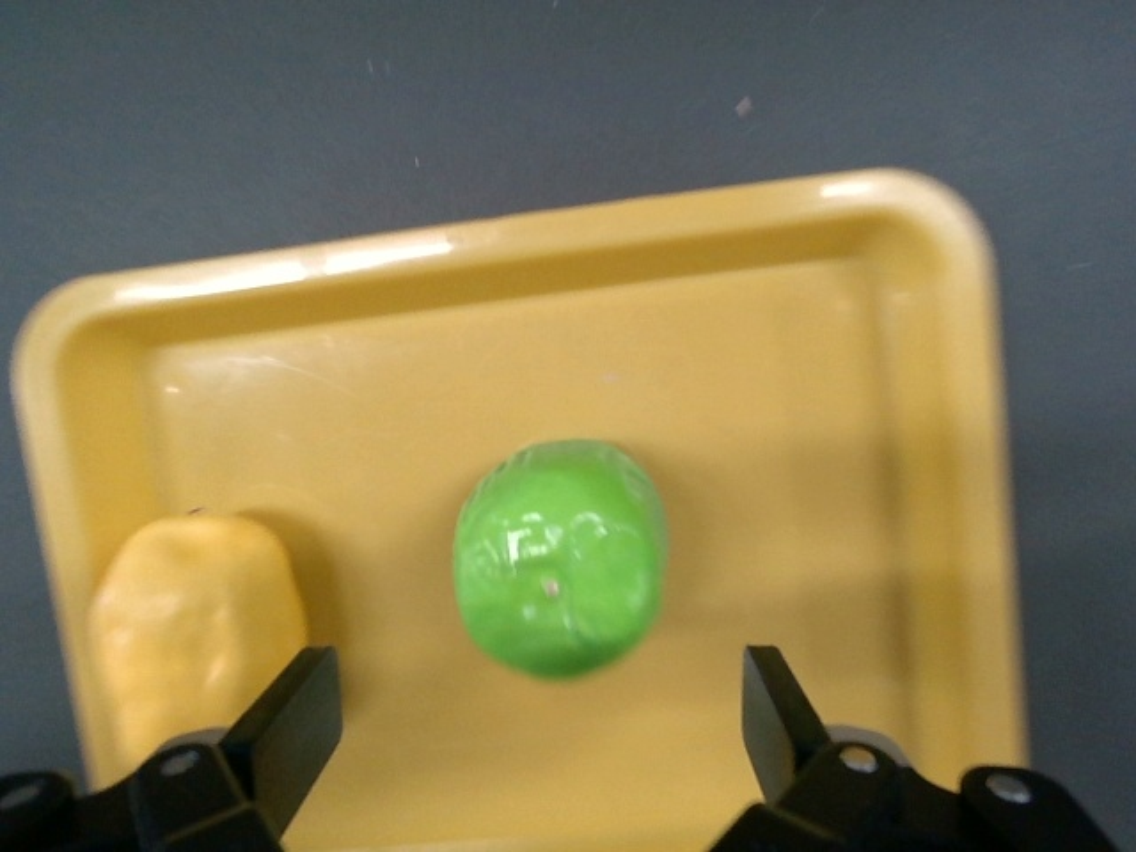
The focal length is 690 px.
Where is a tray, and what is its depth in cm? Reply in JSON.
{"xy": [533, 267], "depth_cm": 23.4}
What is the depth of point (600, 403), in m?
0.254
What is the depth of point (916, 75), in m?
0.239
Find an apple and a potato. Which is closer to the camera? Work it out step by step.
Apple: at (558, 554), depth ≈ 18.0 cm
Potato: at (196, 623), depth ≈ 20.7 cm
Compare the depths: 18.0 < 20.7
Answer: apple
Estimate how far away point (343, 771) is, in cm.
26.9
